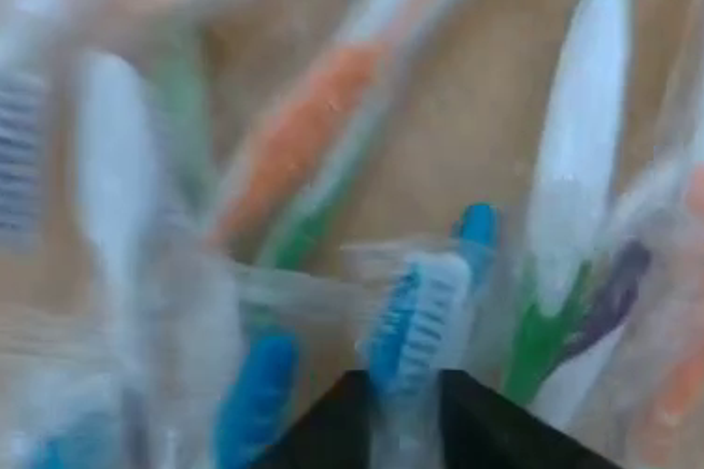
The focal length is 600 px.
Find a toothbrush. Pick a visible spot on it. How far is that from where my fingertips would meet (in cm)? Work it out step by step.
Where the fingertips would meet: at (401, 392), depth ≈ 10.9 cm
Toothbrush: at (583, 131), depth ≈ 10.9 cm
Forward = object depth - fingertip depth = 10.9 - 10.9 = 0.0 cm
Right of the fingertips ≈ 3.3 cm
Down from the fingertips ≈ -4.7 cm
Straight-line distance = √(forward² + right² + down²) = √(0.0² + 3.3² + (-4.7)²) = 5.7 cm
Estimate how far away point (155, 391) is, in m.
0.12
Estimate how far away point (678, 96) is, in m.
0.12
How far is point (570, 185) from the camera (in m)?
0.11
